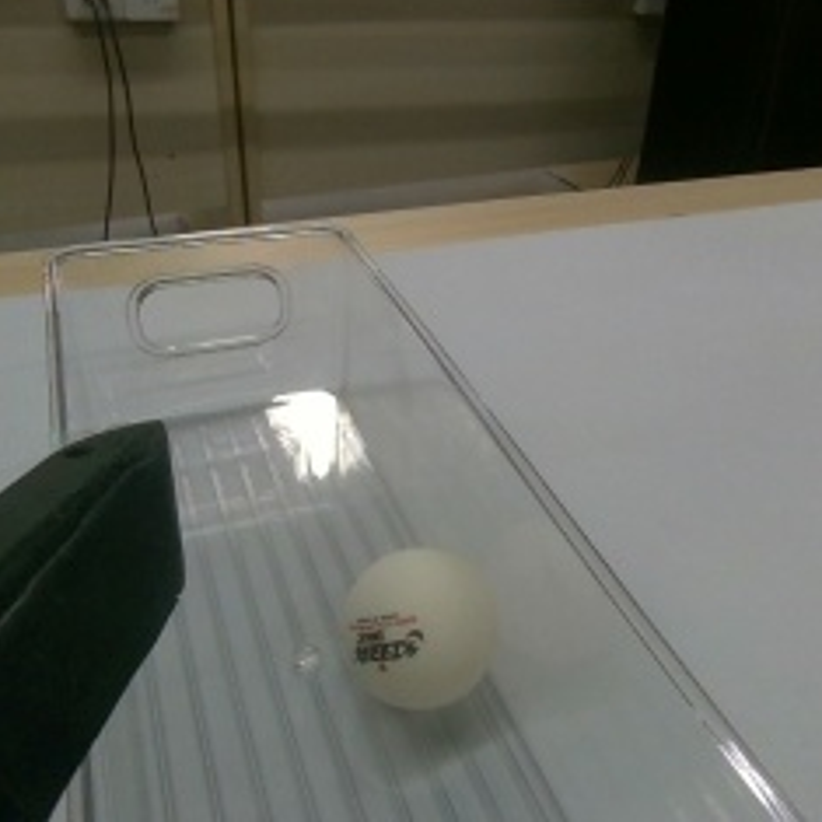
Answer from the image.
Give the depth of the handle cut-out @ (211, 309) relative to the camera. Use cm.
27.5 cm
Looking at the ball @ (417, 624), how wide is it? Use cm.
3.6 cm
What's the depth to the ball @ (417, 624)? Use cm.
17.9 cm
